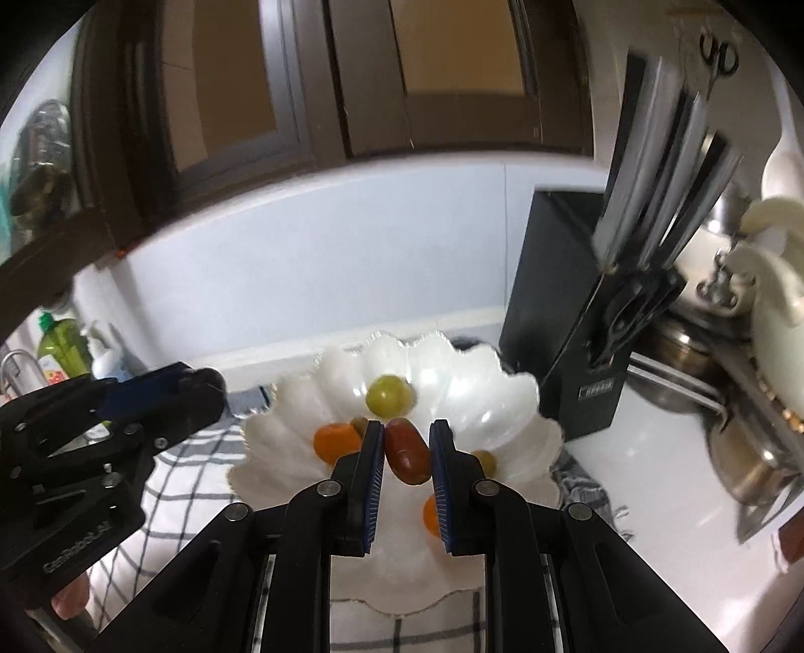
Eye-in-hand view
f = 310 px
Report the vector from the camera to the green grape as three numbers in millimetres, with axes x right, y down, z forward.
[-20, 51, 313]
